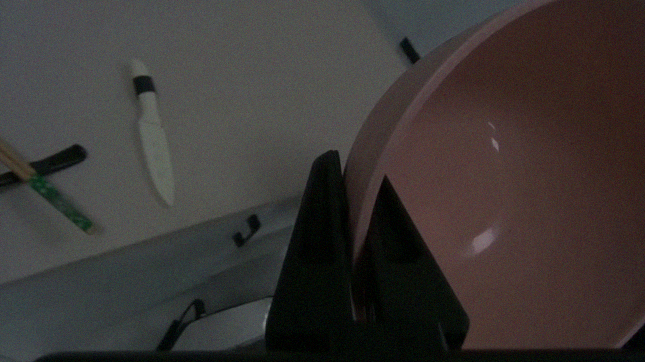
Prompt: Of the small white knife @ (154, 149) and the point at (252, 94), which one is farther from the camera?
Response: the point at (252, 94)

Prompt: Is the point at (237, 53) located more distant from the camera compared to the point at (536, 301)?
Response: yes

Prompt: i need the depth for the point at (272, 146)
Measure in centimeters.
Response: 48.3 cm

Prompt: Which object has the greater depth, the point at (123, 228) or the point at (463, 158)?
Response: the point at (123, 228)

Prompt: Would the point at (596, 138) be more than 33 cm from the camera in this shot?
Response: no

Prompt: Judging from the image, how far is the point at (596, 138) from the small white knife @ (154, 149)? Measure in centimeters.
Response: 39.2 cm

